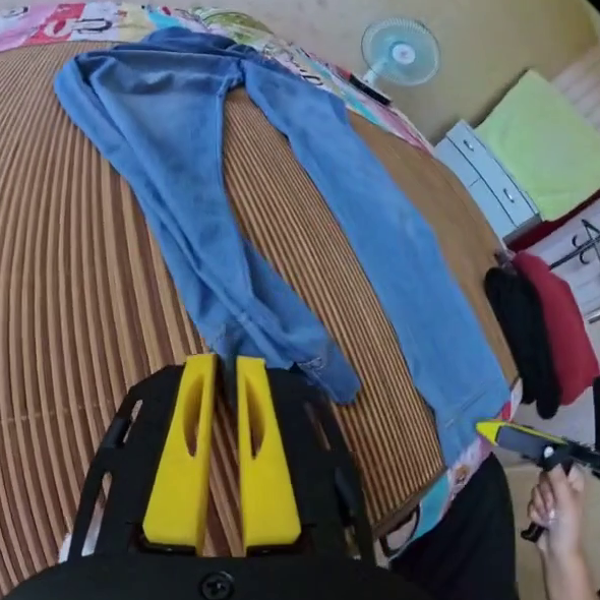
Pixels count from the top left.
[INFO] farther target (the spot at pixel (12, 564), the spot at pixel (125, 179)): the spot at pixel (125, 179)
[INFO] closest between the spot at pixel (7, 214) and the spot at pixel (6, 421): the spot at pixel (6, 421)
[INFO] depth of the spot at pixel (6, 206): 135 millimetres
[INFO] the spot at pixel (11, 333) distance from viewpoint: 105 millimetres
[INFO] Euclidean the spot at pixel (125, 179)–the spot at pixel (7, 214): 99 millimetres
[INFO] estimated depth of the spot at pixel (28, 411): 93 millimetres
